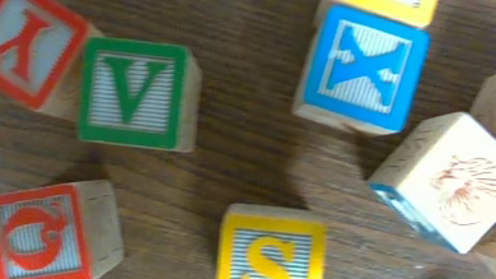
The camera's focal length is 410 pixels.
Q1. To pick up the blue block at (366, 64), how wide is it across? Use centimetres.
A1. 3.1

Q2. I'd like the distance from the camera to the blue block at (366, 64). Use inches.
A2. 4.7

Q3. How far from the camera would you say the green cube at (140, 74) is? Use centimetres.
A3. 12.0

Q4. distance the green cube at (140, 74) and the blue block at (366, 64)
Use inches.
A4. 2.6

